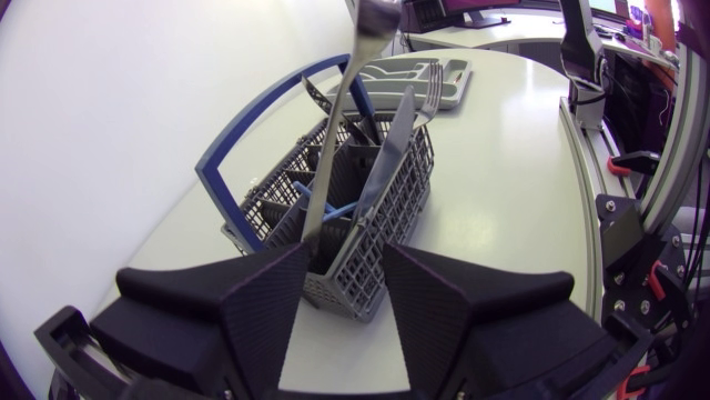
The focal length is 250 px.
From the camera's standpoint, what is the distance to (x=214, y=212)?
0.505m

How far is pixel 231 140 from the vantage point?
16.1 cm

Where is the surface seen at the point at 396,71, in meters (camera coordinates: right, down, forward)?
(0.168, -0.355, 0.749)

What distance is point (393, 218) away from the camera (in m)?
0.241

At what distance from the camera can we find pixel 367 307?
0.691 ft

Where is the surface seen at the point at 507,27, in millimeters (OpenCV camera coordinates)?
(894, -844, 970)

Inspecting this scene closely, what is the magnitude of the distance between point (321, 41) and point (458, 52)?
0.624 meters

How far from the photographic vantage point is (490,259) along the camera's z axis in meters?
0.237

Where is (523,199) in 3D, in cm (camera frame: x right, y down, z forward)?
(23.7, 2.4, 27.3)

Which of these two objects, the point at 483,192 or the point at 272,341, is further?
the point at 483,192

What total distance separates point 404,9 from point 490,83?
96.7cm

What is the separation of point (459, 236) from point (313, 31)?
1.079 meters

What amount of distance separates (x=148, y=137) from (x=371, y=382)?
0.746 meters

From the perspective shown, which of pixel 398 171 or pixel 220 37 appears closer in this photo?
pixel 398 171

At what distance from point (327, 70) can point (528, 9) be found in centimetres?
162.6

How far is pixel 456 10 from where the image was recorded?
3.207 feet

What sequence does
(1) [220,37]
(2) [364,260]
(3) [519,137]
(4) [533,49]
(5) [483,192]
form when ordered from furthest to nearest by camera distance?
(4) [533,49], (1) [220,37], (3) [519,137], (5) [483,192], (2) [364,260]

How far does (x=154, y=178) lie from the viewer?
1.865 feet

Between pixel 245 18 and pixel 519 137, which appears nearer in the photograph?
pixel 519 137

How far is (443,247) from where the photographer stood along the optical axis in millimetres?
274

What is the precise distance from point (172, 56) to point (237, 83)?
0.259 meters

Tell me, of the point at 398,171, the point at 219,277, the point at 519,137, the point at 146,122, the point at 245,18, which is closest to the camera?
the point at 219,277

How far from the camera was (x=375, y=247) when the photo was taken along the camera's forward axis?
8.26 inches
